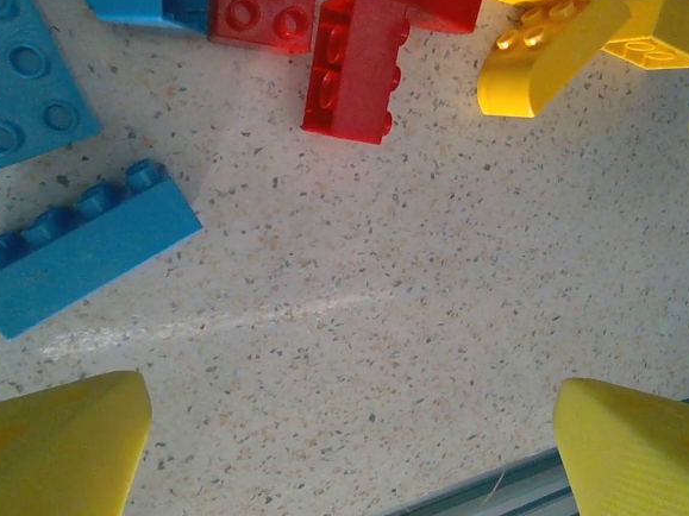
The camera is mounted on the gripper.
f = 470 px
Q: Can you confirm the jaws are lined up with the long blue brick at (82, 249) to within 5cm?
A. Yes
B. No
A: B
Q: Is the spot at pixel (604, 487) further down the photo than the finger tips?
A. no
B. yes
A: B
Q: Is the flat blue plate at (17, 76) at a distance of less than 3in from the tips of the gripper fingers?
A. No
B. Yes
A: A
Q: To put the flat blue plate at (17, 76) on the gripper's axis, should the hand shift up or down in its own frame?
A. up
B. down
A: A
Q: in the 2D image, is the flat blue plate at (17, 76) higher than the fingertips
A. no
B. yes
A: B
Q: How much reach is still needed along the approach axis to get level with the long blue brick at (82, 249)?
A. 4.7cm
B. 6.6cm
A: A
